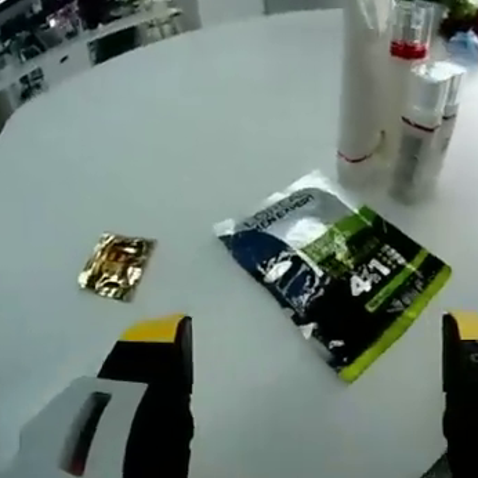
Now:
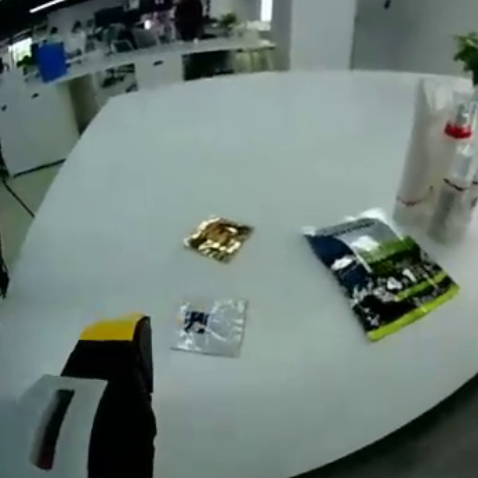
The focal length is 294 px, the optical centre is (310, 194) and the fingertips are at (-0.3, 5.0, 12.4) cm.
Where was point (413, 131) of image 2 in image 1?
[346, 60]
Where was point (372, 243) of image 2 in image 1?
[316, 227]
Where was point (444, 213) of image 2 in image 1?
[409, 166]
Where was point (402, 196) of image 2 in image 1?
[346, 152]
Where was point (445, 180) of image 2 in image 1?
[404, 119]
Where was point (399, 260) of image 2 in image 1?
[360, 246]
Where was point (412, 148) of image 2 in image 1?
[348, 82]
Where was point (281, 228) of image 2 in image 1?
[190, 233]
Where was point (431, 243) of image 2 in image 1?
[396, 208]
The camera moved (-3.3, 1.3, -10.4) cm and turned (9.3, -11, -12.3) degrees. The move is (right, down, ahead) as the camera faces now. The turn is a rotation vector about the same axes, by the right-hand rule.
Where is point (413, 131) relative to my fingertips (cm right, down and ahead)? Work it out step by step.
In image 1: (346, 60)
Lens distortion: too large to triangulate
Depth by eye ~ 30.1 cm
Right of the camera ~ 11.3 cm
Down from the camera ~ -6.8 cm
Offset = (right, down, depth) - fingertips = (11.3, -6.8, 30.1) - (-0.3, 5.0, 12.4) = (11.6, -11.8, 17.7) cm
Between the fingers? no
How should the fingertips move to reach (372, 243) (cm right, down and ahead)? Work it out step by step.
In image 1: (316, 227)
Lens distortion: small
With the camera's turn undone = (316, 227) rotated by (-9.3, 11, 12.3) degrees = (361, 284)
Disparity in y = 284 - 243 = 41 px
Pixels from centre = 284 - 194 = 90 px
Depth = (focal length * move down - pixels from centre * move ahead) / disparity = (294 * 1.3 - 90 * (-10.4)) / 41 = (382.2 - (-936)) / 41 = 1318.2 / 41 = 32.2 cm
Right of the camera ~ 7.0 cm
Down from the camera ~ 5.6 cm
Offset = (right, down, depth) - fingertips = (7.0, 5.6, 32.2) - (-0.3, 5.0, 12.4) = (7.3, 0.6, 19.8) cm
Between the fingers? no
